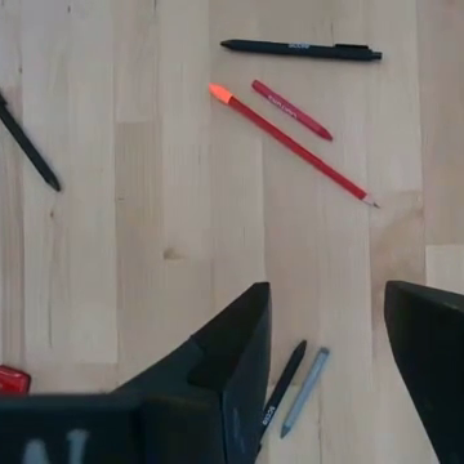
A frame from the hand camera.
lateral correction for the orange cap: left 74 millimeters
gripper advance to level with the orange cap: 304 millimeters
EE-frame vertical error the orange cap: up 39 millimeters
